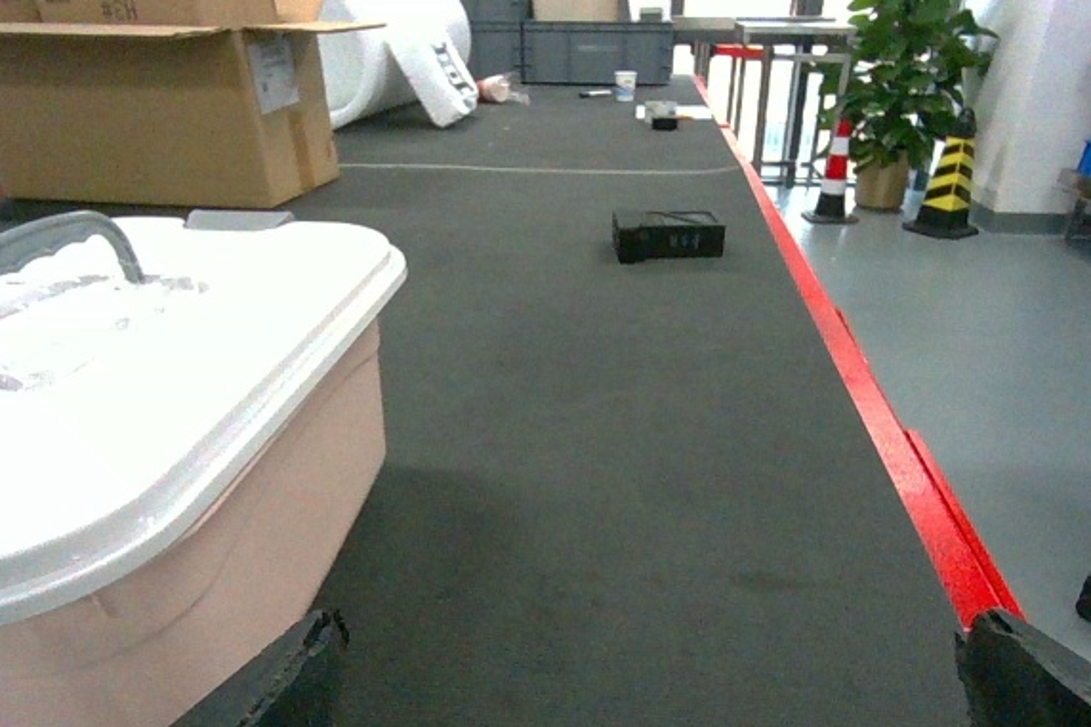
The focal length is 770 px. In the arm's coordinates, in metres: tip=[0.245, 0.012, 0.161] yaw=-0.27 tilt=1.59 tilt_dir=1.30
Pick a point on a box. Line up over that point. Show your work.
Box: pixel (168, 577)
Spot straight below the gripper: below the image
Gap right in the image ≈ -0.149 m
Gap up in the image ≈ 0.126 m
Image right, in the arm's axes = (cos(yaw), sin(yaw)) = (cos(-0.27), sin(-0.27)) = (0.964, -0.267)
Image up, in the arm's axes = (-sin(yaw), cos(yaw)) = (0.267, 0.964)
Move = gap right × image right + gap up × image up = -0.149 × (0.964, -0.267) + 0.126 × (0.267, 0.964) = (-0.110, 0.161) m
Goal = tip + move = (0.245, 0.012) + (-0.110, 0.161) = (0.135, 0.173) m
Distance to move = √((-0.110)² + 0.161²) = 0.195 m
Already lined up (within 0.02 m)? 0.195 ≥ 0.02, so no
